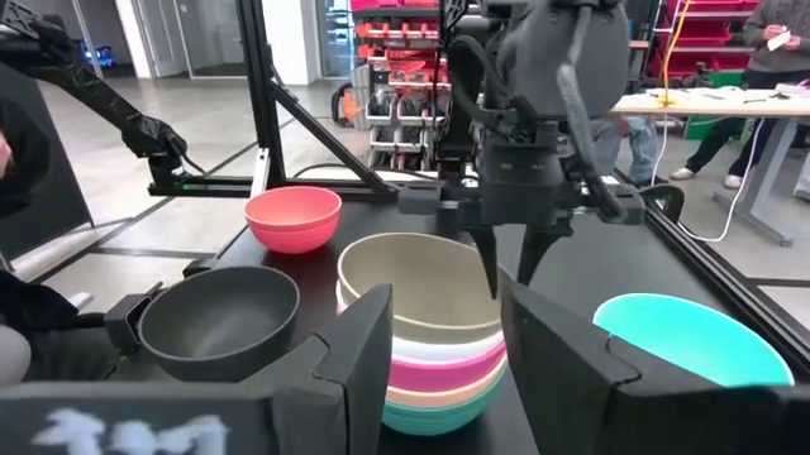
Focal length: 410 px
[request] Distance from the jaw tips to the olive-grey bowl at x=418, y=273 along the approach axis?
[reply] Looks like 266 millimeters.
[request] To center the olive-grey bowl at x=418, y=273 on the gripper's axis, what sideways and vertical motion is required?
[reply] The gripper should go 1 millimeter left and 127 millimeters down.
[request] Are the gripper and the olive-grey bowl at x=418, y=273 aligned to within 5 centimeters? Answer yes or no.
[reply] no
